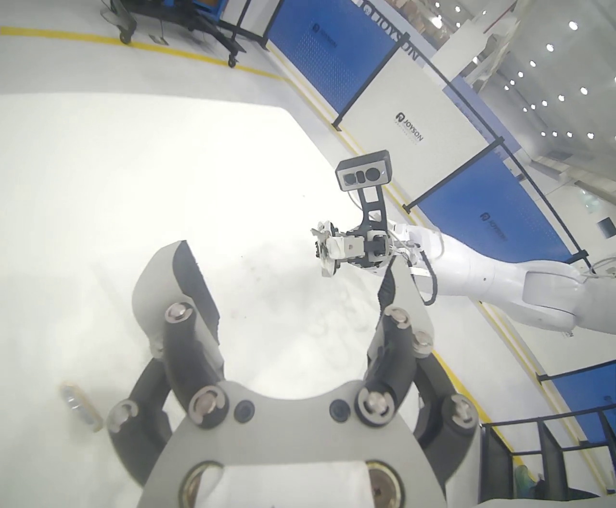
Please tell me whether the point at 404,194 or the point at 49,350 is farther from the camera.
The point at 404,194
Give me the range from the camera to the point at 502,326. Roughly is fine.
Approx. 2.7m
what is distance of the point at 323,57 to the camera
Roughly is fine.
Approx. 2.5m
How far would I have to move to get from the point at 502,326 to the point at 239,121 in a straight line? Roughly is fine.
Approx. 3.7m
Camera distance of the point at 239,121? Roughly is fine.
Approx. 0.5m
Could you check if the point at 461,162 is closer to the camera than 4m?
Yep
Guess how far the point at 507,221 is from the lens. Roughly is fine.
Approx. 2.2m
